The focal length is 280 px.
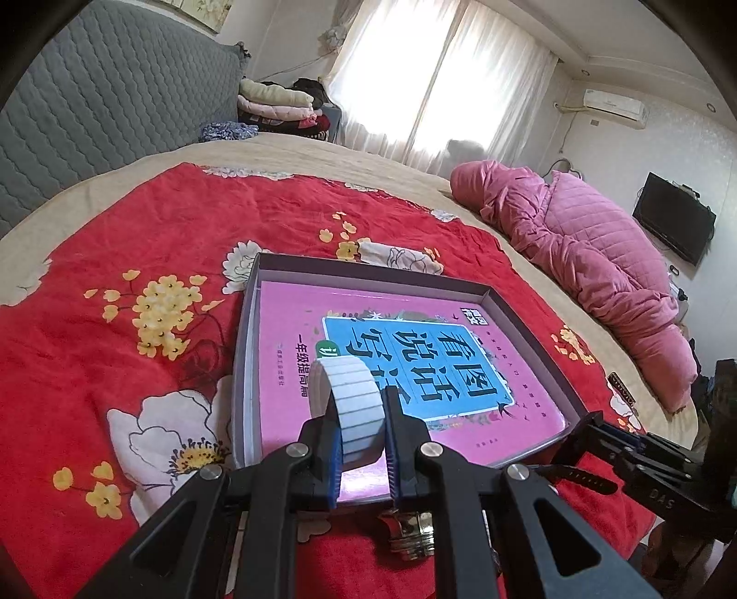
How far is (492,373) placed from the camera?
265mm

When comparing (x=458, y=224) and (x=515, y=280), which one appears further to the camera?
(x=458, y=224)

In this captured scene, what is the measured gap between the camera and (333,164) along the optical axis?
3.064 ft

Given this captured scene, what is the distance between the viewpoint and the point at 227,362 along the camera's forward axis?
183 mm

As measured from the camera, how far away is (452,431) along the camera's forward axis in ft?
0.65

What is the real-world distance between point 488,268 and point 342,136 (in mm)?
2513

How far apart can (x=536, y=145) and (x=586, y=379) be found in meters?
3.34

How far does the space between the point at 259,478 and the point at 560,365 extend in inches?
15.96

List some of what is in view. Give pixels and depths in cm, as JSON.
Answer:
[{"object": "pink book", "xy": [323, 314], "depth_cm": 25.9}, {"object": "box", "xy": [491, 367], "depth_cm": 27.3}]

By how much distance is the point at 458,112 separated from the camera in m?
2.17

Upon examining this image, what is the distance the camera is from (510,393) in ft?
0.82

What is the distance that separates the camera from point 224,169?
524 millimetres

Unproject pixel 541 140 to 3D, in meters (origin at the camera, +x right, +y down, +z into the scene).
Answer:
(2.015, -2.082, 2.272)

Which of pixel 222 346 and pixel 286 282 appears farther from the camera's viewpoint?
pixel 286 282

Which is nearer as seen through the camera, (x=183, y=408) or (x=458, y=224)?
(x=183, y=408)

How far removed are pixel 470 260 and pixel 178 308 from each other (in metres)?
0.49

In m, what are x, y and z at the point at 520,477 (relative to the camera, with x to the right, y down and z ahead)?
(0.041, 0.041, 0.059)

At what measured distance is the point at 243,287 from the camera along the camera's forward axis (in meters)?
0.26
